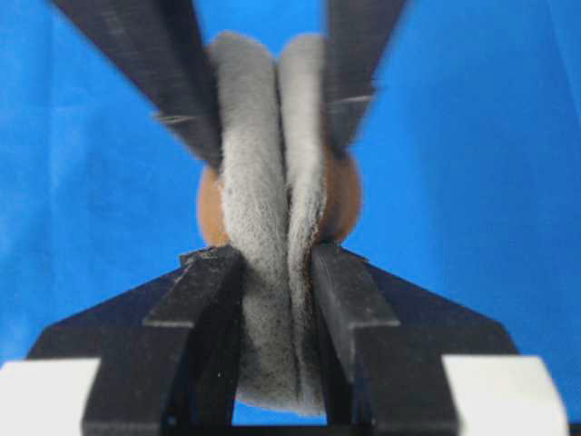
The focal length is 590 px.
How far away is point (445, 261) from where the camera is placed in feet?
0.995

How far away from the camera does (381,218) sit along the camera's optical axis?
0.311 meters

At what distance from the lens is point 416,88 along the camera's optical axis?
33.3 cm

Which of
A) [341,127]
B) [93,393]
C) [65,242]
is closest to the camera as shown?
[93,393]

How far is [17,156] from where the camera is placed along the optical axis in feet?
1.064

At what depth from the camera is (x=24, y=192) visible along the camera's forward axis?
0.318 meters

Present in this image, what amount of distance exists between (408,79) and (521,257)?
0.381 ft

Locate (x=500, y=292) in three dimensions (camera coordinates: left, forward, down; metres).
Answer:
(-0.108, 0.298, 0.033)

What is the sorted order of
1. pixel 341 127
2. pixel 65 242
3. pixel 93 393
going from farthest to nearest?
1. pixel 65 242
2. pixel 341 127
3. pixel 93 393

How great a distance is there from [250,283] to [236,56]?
0.198 ft

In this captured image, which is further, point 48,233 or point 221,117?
point 48,233

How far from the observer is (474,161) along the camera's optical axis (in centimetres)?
32.0

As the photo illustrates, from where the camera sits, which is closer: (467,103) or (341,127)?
(341,127)

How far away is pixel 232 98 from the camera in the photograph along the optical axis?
0.503 ft

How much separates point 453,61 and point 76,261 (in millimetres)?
236

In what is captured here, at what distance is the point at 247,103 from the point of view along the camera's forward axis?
15.3cm

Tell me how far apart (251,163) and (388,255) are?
173 mm

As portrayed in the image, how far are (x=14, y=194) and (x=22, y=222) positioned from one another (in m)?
0.017

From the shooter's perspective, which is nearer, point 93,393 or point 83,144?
point 93,393

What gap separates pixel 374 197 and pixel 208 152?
6.88 inches

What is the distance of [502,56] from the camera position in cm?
33.8

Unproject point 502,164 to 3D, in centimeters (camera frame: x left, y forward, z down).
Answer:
(-11.7, 31.9, -3.3)

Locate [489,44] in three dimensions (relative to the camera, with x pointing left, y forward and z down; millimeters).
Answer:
(-117, 341, -105)
